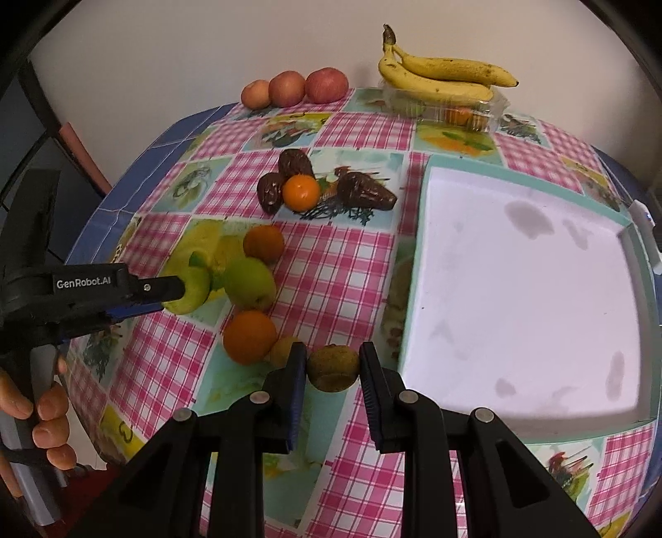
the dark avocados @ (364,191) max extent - 5.2 centimetres
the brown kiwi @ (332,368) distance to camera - 10.4 centimetres
